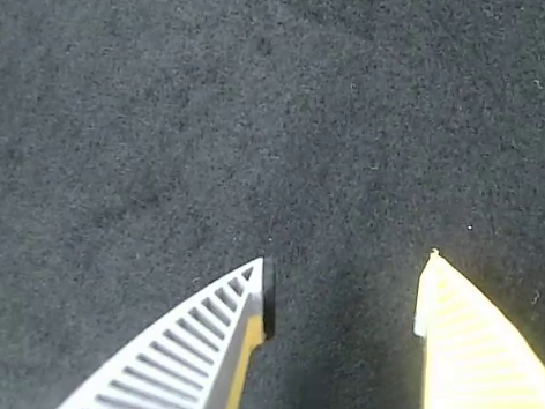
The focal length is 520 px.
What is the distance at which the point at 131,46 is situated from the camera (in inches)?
6.86

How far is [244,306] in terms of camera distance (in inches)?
4.23

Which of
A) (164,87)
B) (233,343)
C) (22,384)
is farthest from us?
(164,87)

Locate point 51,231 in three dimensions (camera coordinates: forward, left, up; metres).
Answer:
(0.159, 0.065, -0.008)

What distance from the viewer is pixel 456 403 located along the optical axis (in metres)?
0.087

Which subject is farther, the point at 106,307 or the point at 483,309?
the point at 106,307

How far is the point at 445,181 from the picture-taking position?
6.23 inches

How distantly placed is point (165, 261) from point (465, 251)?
88 mm

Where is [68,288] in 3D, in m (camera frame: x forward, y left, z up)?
(0.154, 0.058, -0.024)

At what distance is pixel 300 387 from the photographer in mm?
145

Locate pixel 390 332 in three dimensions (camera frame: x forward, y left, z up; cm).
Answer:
(14.8, -3.3, -3.6)

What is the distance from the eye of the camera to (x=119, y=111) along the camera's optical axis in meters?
0.168

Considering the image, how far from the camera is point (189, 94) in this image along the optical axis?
169mm

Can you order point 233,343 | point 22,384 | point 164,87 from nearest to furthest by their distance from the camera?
point 233,343 → point 22,384 → point 164,87

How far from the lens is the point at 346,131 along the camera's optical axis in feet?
0.536

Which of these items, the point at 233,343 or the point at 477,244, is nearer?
the point at 233,343

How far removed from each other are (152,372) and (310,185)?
0.273ft

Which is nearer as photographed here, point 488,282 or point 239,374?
point 239,374

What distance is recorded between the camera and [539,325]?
5.76 inches

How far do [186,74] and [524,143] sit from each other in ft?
0.360

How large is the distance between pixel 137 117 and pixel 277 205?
0.174ft

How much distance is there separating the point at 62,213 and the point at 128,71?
5.0 cm

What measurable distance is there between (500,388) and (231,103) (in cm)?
11.4
